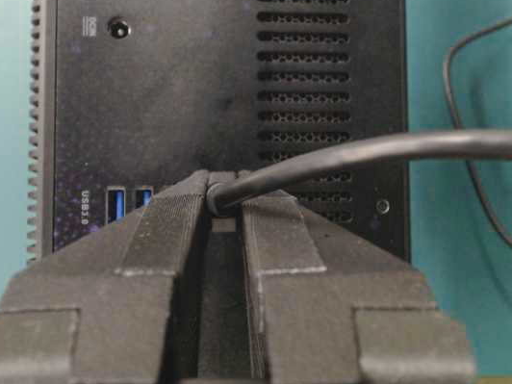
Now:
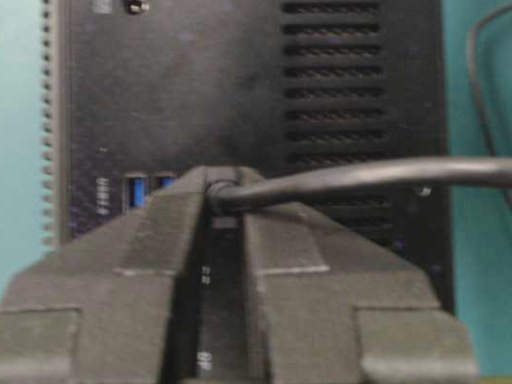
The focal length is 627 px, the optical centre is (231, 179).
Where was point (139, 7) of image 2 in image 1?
[124, 31]
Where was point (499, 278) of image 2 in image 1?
[463, 293]
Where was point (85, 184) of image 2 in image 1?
[69, 196]
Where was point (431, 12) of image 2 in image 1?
[395, 43]
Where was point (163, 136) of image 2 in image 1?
[143, 152]
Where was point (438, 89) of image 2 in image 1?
[400, 114]
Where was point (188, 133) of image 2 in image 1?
[167, 150]
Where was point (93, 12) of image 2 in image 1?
[81, 34]
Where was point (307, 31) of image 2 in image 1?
[281, 58]
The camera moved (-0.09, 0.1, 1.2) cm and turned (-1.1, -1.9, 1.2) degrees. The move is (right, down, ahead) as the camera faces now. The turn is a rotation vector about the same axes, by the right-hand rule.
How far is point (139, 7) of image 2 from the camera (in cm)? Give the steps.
Same point in image 1: (124, 31)
Lens distortion: small
Corrected for the turn = (124, 31) rotated by (1.1, 1.9, -1.2) degrees = (142, 21)
Shift in y = 21 - 7 = 14 px
Pixels from centre = 21 - 179 = -158 px
Depth = (focal length · move down - pixels from centre · move ahead) / shift = (627 · 0.1 - (-158) · 1.2) / 14 = (62.7 - (-189.6)) / 14 = 252.3 / 14 = 18.0 cm
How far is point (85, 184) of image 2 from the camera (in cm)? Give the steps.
Same point in image 1: (69, 196)
Lens distortion: small
Corrected for the turn = (69, 196) rotated by (1.1, 1.9, -1.2) degrees = (91, 187)
Shift in x = 91 - 85 = 6 px, too small to triangulate
Depth by eye ≈ 17.4 cm
